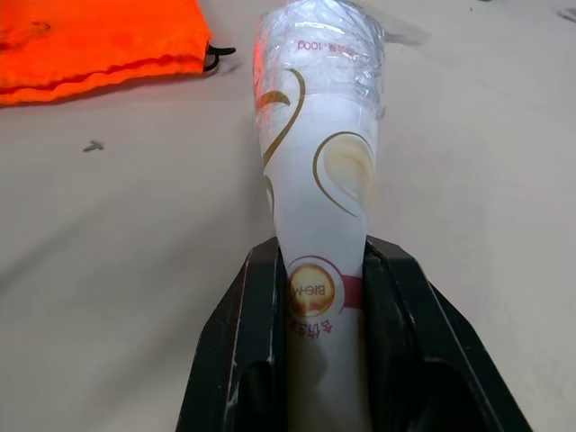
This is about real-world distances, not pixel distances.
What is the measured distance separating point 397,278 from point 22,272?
132mm

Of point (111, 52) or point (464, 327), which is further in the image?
point (111, 52)

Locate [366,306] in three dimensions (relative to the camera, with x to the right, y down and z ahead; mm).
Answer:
(17, 18, 72)

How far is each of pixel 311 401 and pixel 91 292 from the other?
9.6 cm

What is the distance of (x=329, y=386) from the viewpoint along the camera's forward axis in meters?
0.07

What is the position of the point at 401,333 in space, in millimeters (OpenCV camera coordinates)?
(20, 20, 60)

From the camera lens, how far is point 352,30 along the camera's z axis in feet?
0.35

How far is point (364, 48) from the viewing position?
0.11 metres

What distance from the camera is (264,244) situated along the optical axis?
0.09m

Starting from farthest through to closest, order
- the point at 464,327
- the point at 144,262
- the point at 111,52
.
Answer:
the point at 111,52, the point at 144,262, the point at 464,327

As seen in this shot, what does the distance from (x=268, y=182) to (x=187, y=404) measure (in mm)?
54

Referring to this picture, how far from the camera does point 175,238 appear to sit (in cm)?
14.3

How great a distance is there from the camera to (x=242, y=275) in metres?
0.07

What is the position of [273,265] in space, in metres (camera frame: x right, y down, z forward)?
(-0.002, 0.011, 0.075)

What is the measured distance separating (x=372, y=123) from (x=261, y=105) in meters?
0.03

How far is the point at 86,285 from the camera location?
128mm

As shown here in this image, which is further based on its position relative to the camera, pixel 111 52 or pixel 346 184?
pixel 111 52

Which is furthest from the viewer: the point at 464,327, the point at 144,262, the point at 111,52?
the point at 111,52

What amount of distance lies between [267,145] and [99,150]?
109 mm

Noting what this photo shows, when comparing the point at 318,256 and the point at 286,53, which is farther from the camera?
the point at 286,53

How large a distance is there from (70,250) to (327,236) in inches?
4.29

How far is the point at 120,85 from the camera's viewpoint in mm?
193

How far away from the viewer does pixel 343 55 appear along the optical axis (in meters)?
0.10
